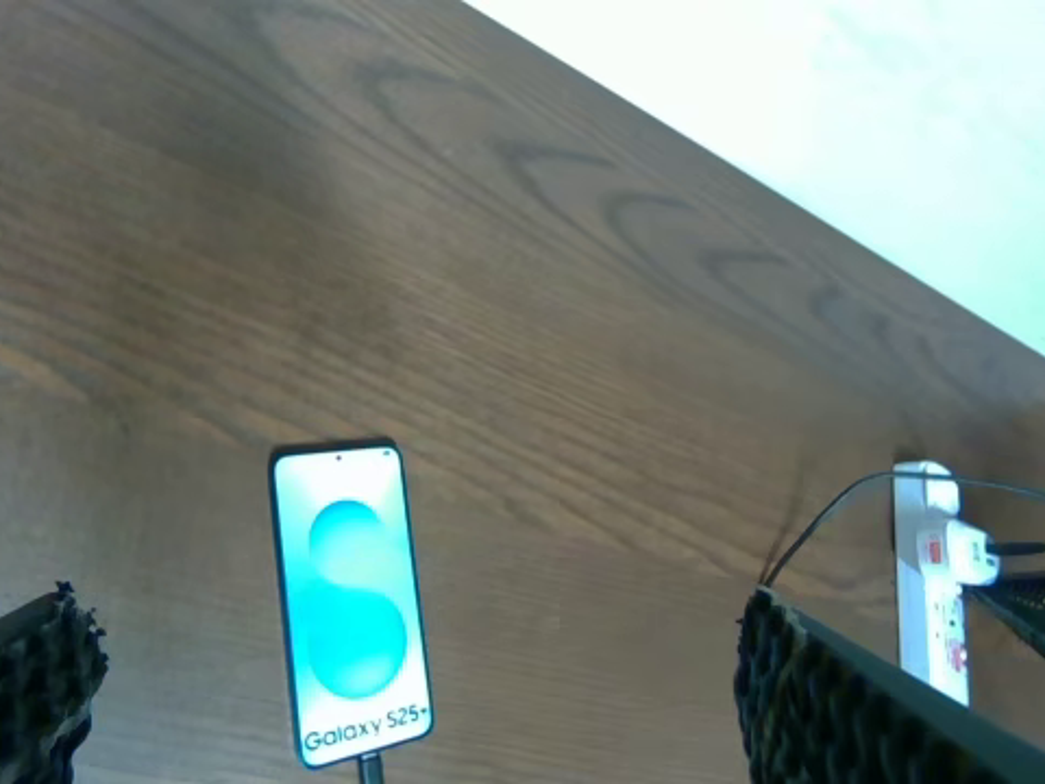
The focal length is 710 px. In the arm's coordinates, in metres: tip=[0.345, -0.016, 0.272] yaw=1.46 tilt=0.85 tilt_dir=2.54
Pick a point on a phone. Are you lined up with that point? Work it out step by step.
Phone: at (345, 547)
Where the gripper would land if it went straight down: (143, 599)
Offset right in the picture ≈ 0.097 m
Offset up in the picture ≈ 0.027 m
Picture right, in the arm's axes = (cos(yaw), sin(yaw)) = (cos(1.46), sin(1.46)) = (0.111, 0.994)
Picture up, in the arm's axes = (-sin(yaw), cos(yaw)) = (-0.994, 0.111)
Move = offset right × picture right + offset up × picture up = 0.097 × (0.111, 0.994) + 0.027 × (-0.994, 0.111) = (-0.016, 0.099) m
Goal = tip + move = (0.345, -0.016) + (-0.016, 0.099) = (0.329, 0.083) m
Distance to move = √((-0.016)² + 0.099²) = 0.100 m
Lined up (within 0.02 m)? 0.100 ≥ 0.02, so no
